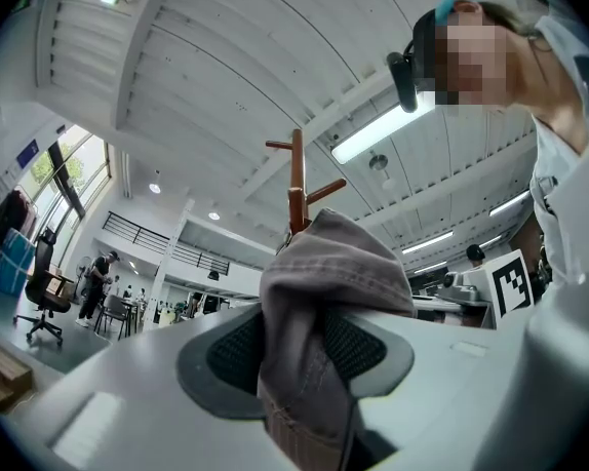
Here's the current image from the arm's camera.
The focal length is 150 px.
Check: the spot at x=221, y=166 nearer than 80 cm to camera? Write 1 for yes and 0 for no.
0
